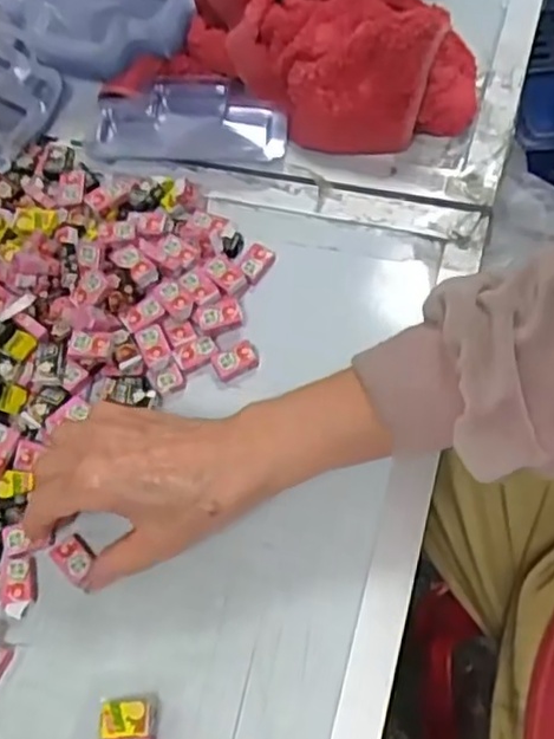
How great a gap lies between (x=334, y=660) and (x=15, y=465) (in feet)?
0.70

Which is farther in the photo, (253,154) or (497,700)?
(253,154)

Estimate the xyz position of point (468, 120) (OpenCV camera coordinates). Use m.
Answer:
(0.130, -0.169, 0.524)

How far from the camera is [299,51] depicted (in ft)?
1.72

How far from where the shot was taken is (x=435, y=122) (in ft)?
1.72

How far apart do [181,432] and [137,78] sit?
0.30 metres

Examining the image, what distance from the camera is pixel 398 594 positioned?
1.296ft

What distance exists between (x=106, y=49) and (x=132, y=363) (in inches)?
9.35

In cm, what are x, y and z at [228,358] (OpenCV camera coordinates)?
(-3.0, -0.6, 46.9)

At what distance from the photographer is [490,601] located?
0.51 metres

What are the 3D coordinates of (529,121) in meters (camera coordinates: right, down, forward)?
(0.271, -0.266, 0.826)

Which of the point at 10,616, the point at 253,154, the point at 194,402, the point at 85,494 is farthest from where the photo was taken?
the point at 253,154

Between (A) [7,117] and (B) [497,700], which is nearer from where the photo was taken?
(B) [497,700]

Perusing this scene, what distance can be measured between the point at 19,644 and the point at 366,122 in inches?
15.26

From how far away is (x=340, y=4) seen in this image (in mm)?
536

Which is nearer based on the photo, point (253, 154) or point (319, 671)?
point (319, 671)

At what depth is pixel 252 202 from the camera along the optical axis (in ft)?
1.75

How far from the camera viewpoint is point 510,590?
494 millimetres

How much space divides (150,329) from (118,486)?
13.5cm

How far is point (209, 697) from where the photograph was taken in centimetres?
38.6

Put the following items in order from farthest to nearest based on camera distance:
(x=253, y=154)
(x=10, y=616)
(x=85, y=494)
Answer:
1. (x=253, y=154)
2. (x=10, y=616)
3. (x=85, y=494)

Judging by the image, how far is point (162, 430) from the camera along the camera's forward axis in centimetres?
38.8

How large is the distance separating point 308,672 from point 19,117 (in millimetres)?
426
